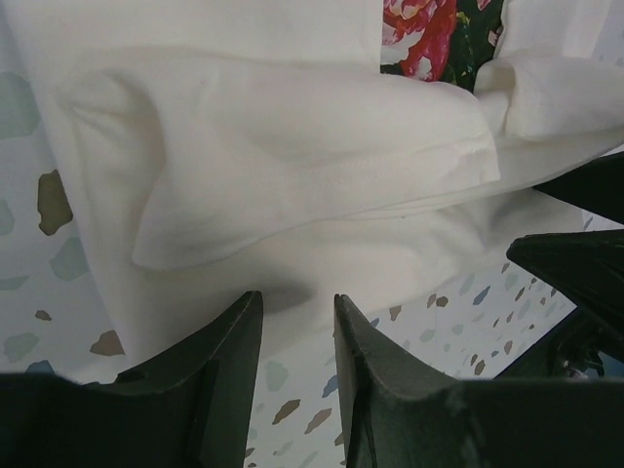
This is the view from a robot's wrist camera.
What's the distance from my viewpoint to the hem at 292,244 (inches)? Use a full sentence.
In camera coordinates, the hem at 292,244 has a depth of 6.1 in.
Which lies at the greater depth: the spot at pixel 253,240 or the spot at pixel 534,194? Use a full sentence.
Measured from the camera, the farther of the spot at pixel 253,240 and the spot at pixel 534,194 is the spot at pixel 534,194.
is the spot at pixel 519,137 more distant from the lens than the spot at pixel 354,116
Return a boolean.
true
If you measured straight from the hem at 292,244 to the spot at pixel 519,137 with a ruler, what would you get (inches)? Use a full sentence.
The distance separating the hem at 292,244 and the spot at pixel 519,137 is roughly 5.0 in.
